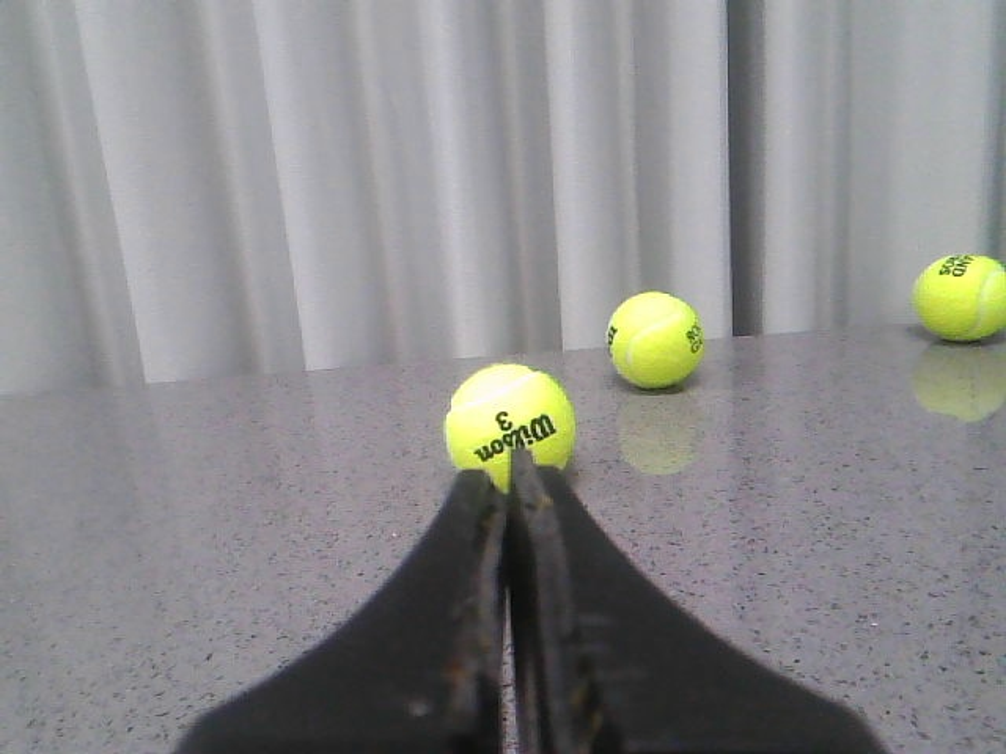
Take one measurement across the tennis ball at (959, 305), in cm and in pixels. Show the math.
True size ≈ 6.1 cm
Endpoints: (959, 256), (959, 340)
Apparent size = 340 − 256 = 84 px
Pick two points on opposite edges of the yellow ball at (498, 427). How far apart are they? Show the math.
True size ≈ 6.5 cm
Endpoints: (448, 448), (567, 399)
Apparent size = √((567 − 448)² + (448 − 399)²) = 129 px
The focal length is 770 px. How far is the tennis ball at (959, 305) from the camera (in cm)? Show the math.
Depth = focal length × true size / apparent size = 770 × 6.1 / 84 = 55.9 cm
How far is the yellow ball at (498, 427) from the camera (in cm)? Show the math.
Depth = focal length × true size / apparent size = 770 × 6.5 / 129 = 38.8 cm
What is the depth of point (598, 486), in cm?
40.2
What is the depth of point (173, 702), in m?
0.268
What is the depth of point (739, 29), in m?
0.614
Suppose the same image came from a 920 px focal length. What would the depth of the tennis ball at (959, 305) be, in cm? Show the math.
Depth = focal length × true size / apparent size = 920 × 6.1 / 84 = 66.8 cm
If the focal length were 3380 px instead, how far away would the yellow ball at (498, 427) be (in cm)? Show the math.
Depth = focal length × true size / apparent size = 3380 × 6.5 / 129 = 170.3 cm
